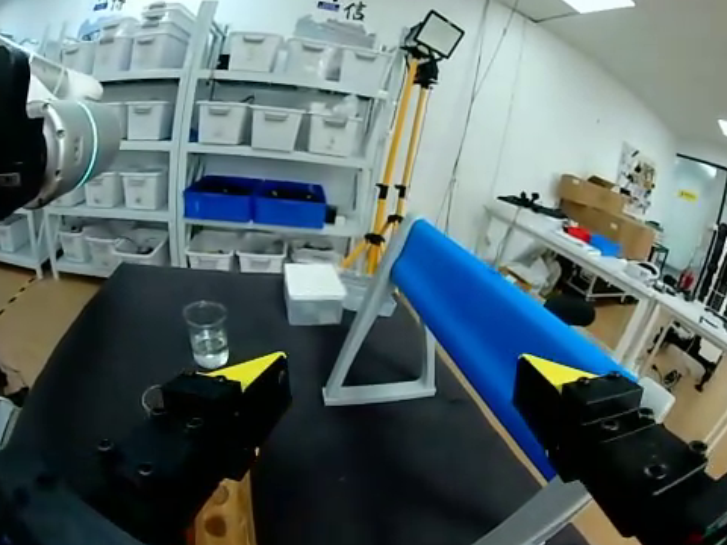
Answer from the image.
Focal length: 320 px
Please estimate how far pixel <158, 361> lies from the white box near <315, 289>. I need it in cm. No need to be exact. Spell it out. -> thirty-one centimetres
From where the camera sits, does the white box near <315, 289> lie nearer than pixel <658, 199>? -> yes
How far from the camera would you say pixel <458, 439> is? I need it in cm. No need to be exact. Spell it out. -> thirty-seven centimetres
